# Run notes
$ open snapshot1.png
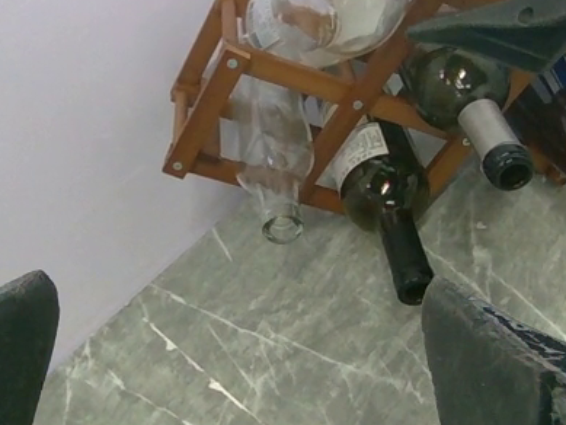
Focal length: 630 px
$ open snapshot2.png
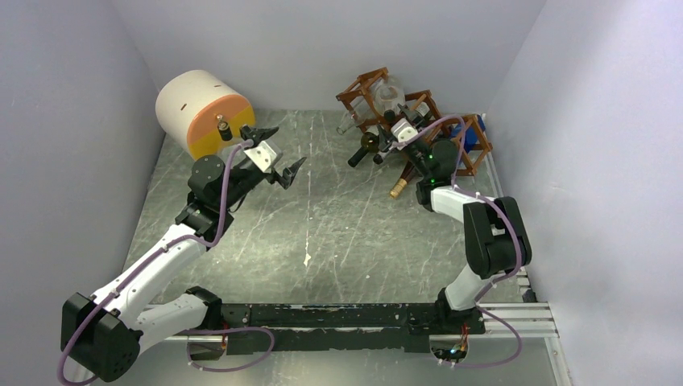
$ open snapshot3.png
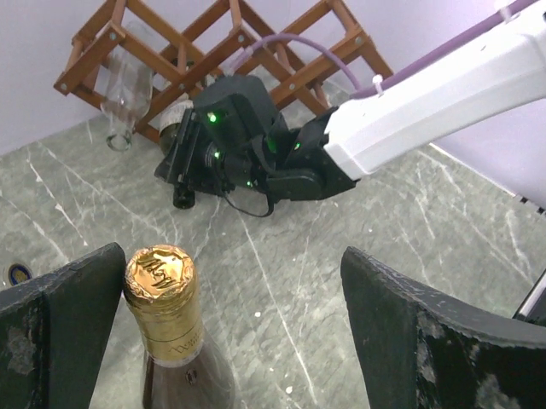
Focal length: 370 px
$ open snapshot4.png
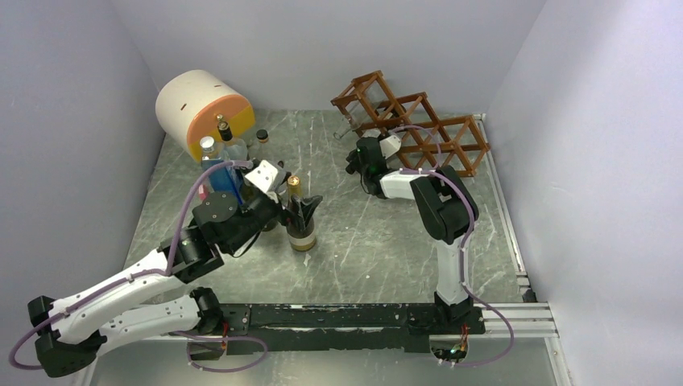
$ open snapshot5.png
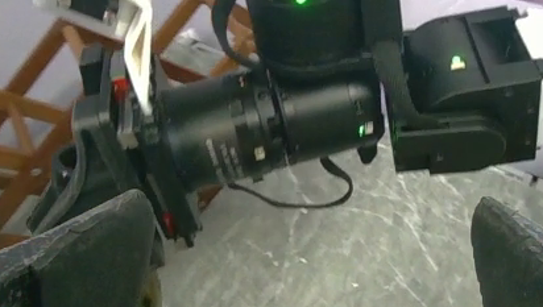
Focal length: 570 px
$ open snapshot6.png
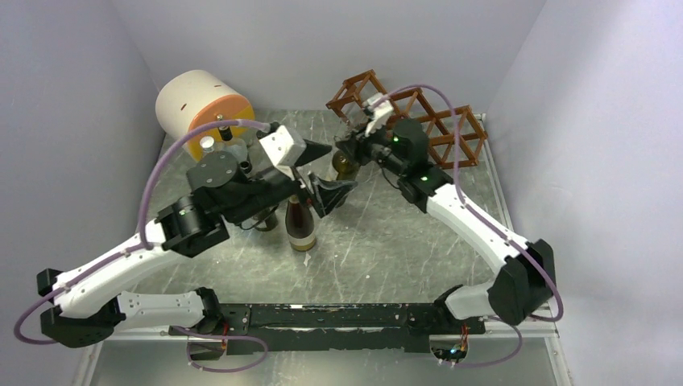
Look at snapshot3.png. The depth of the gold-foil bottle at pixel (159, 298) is 130 mm.
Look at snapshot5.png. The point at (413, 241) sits 680 mm from the camera.
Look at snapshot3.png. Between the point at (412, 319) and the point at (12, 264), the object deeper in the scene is the point at (12, 264).
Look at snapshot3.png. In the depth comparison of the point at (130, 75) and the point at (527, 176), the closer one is the point at (130, 75).
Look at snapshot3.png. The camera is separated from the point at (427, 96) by 282 mm.
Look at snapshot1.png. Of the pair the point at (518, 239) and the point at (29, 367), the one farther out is the point at (518, 239).
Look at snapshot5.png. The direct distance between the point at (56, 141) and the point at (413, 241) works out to 410 mm.
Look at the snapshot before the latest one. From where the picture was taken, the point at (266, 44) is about 264 mm away.
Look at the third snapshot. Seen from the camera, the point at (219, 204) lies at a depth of 572 mm.
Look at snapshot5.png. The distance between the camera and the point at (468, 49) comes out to 279 mm.
